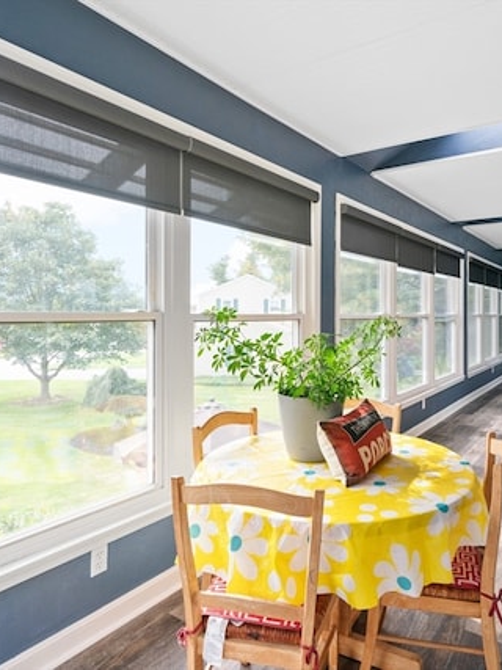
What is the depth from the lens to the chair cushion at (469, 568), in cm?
164.6
